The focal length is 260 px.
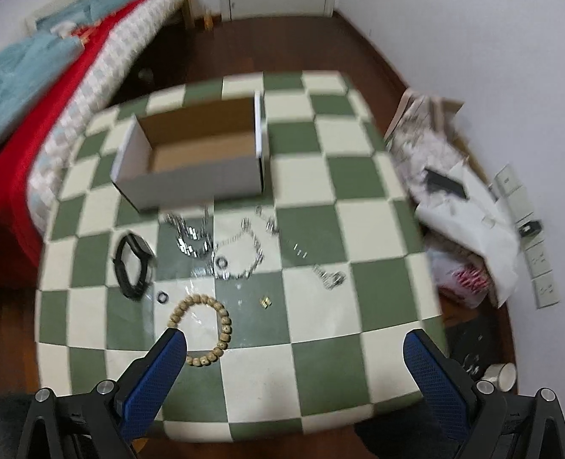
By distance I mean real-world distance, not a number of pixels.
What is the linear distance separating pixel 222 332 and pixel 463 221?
0.622 m

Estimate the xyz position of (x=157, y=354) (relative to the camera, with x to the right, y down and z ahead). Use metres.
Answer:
(-0.047, 0.045, 0.082)

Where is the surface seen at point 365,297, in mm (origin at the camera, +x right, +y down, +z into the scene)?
(92, 75, 274)

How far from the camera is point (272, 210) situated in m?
0.321

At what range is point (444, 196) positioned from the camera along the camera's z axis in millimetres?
627

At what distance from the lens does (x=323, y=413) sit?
0.218m

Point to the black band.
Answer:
(133, 265)

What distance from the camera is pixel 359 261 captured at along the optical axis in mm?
292

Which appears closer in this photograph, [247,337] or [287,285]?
[247,337]

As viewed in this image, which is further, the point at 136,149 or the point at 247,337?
the point at 136,149

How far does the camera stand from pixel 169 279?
0.282 m

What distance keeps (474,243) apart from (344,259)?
44.7cm

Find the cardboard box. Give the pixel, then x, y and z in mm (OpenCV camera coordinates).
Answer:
(195, 179), at (-101, -59, 288)

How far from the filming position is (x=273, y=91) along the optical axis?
431mm

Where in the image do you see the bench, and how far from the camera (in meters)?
(330, 375), 0.237 meters

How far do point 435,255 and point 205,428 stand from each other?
71.3 cm

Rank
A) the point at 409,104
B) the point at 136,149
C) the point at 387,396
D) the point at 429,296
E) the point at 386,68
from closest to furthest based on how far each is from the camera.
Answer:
1. the point at 387,396
2. the point at 429,296
3. the point at 136,149
4. the point at 409,104
5. the point at 386,68

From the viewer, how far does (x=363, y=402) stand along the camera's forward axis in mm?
222

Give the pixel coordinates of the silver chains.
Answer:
(192, 234)

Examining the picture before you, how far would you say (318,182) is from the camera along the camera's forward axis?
33.9 centimetres

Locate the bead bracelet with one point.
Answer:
(207, 329)

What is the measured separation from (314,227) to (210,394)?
224mm
